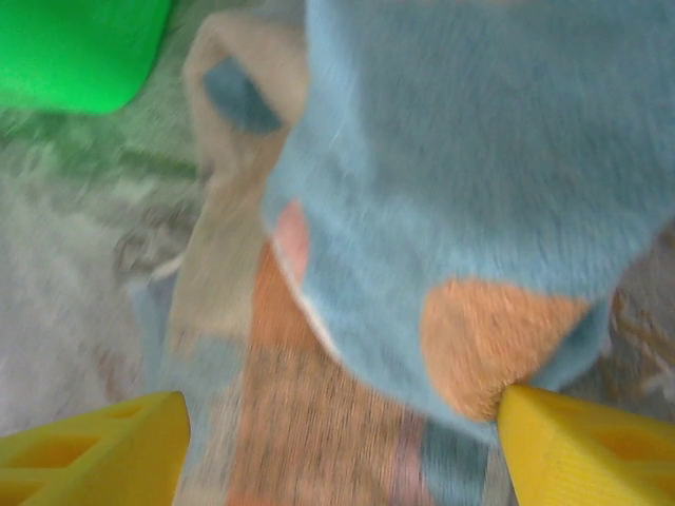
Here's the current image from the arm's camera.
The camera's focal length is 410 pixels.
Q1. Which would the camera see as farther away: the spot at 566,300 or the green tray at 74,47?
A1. the green tray at 74,47

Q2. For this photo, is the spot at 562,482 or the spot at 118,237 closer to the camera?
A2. the spot at 562,482

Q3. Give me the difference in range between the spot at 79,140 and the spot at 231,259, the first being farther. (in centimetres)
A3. 11.0 cm

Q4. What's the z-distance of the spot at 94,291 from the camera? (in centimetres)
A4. 23.4 cm

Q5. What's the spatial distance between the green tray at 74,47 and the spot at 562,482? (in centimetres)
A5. 25.5 cm

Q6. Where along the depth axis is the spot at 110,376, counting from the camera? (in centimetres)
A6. 21.3 cm

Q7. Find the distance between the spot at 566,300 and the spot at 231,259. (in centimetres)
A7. 12.4 cm

